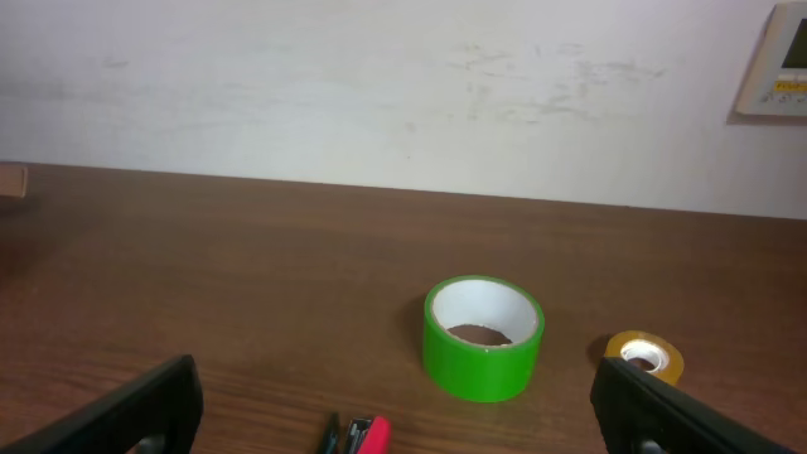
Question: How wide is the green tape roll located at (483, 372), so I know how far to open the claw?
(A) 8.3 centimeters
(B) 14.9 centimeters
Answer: (A)

